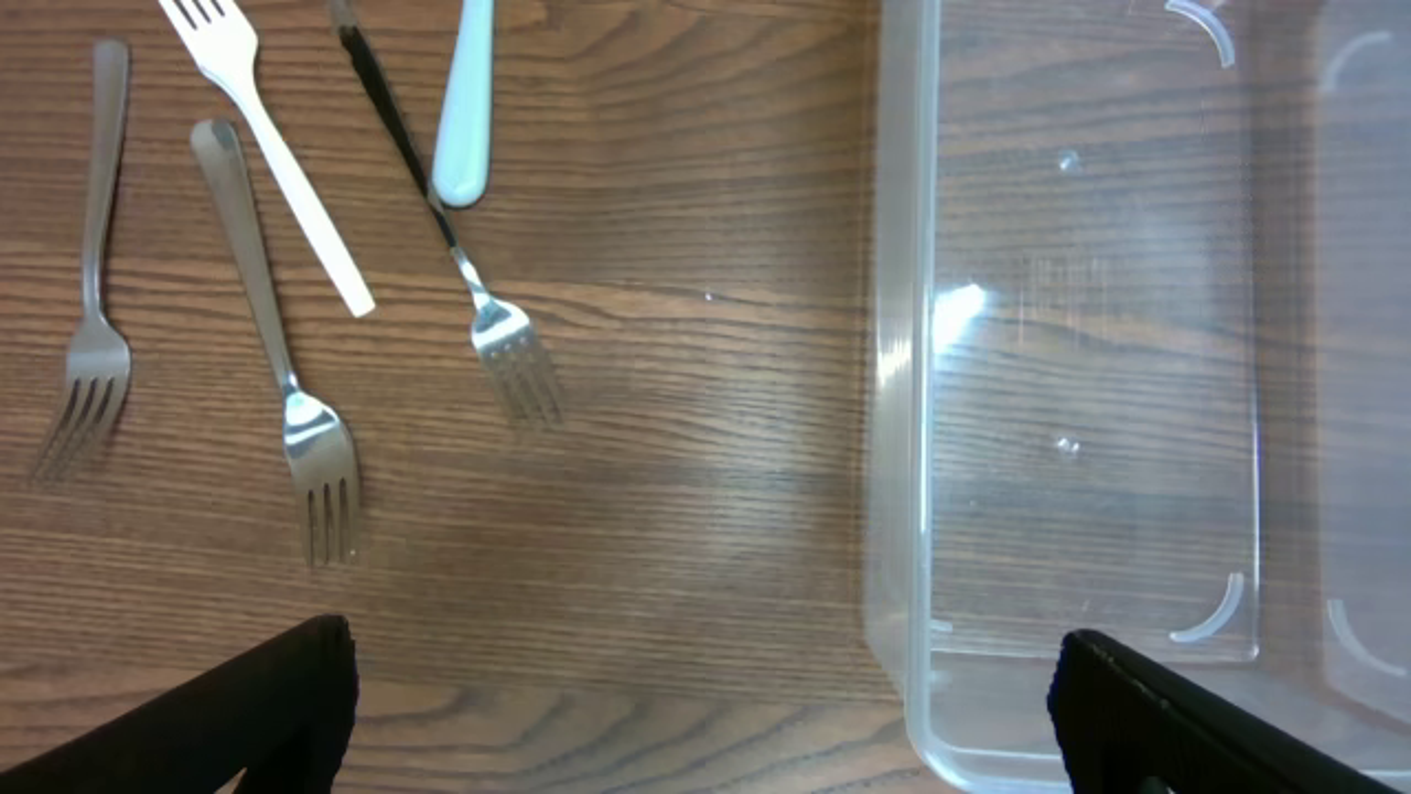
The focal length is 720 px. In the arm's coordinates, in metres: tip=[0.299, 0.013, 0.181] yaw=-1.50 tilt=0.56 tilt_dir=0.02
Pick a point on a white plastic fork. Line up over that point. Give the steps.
White plastic fork: pixel (217, 54)
Where the gripper would land: (689, 536)
Offset right in the image ≈ -0.199 m
Offset up in the image ≈ 0.196 m
Image right, in the arm's axes = (cos(yaw), sin(yaw)) = (cos(-1.50), sin(-1.50)) = (0.071, -0.997)
Image up, in the arm's axes = (-sin(yaw), cos(yaw)) = (0.997, 0.071)
Move = offset right · image right + offset up · image up = -0.199 · (0.071, -0.997) + 0.196 · (0.997, 0.071) = (0.181, 0.212) m
Target = tip + move = (0.299, 0.013) + (0.181, 0.212) = (0.480, 0.225) m
Length of the move = √(0.181² + 0.212²) = 0.279 m
Lined up to begin with (within 0.02 m)? 0.279 ≥ 0.02, so no
